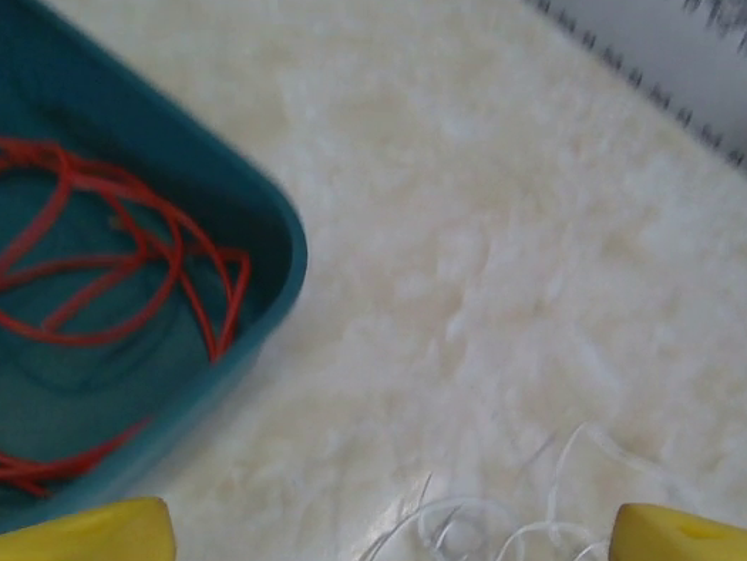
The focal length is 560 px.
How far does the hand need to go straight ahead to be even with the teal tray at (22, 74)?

I'd say 20.9 centimeters.

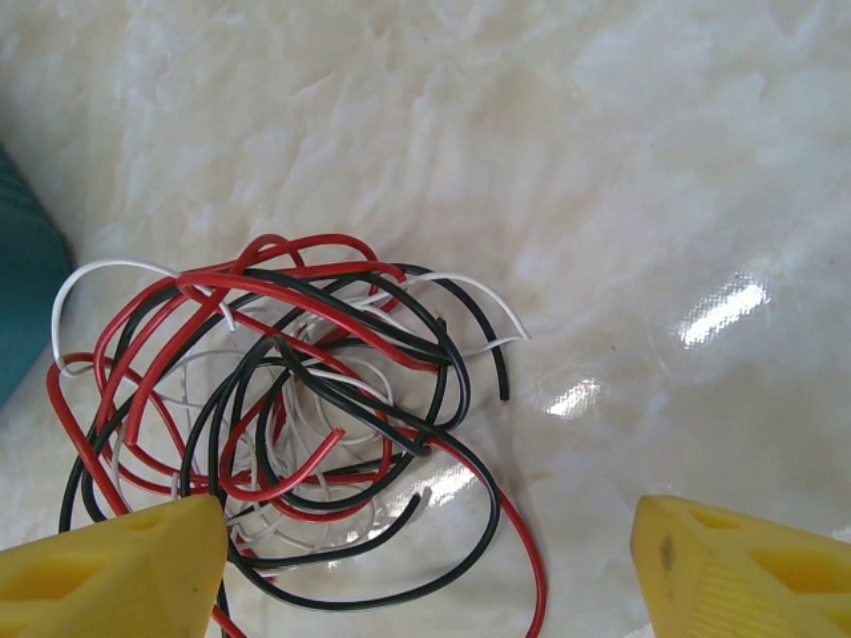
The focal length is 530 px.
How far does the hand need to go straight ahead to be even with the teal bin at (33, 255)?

I'd say 16.3 centimeters.

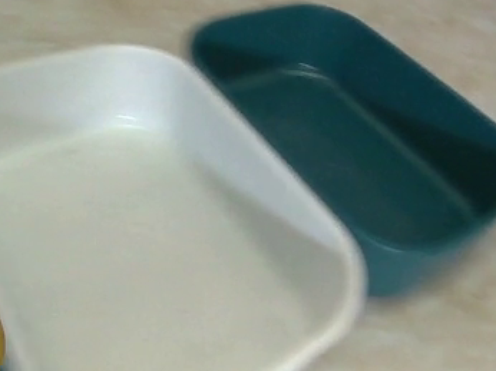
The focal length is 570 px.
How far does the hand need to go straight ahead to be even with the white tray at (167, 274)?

I'd say 18.5 centimeters.

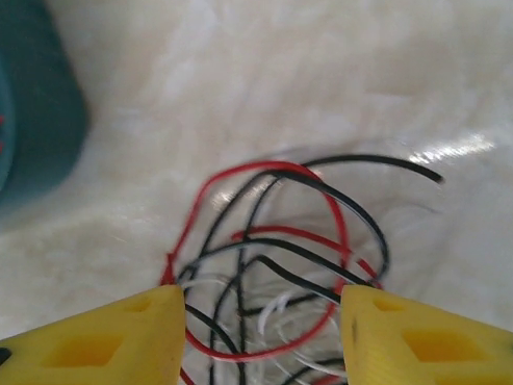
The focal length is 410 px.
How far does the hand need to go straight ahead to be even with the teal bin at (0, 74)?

I'd say 8.4 centimeters.

